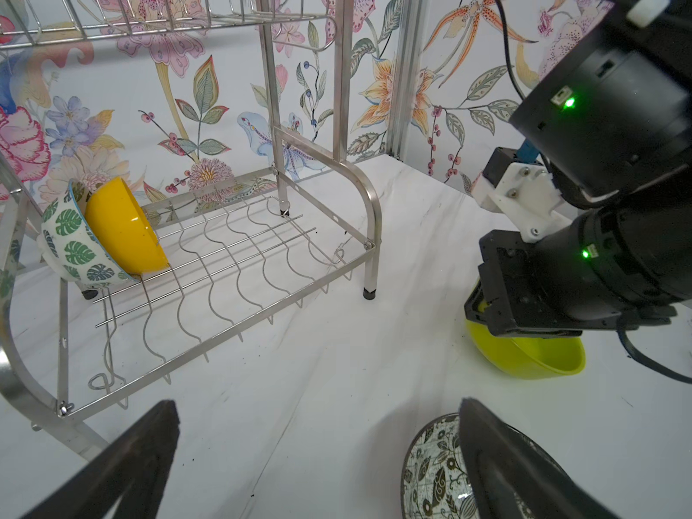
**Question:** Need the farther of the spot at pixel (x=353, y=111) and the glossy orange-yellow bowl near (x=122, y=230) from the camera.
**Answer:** The spot at pixel (x=353, y=111).

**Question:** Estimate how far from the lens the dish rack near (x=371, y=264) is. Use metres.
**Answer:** About 0.352 metres.

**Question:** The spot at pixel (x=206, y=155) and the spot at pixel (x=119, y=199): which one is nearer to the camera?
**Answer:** The spot at pixel (x=119, y=199).

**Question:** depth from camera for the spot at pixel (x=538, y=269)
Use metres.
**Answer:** About 0.210 metres.

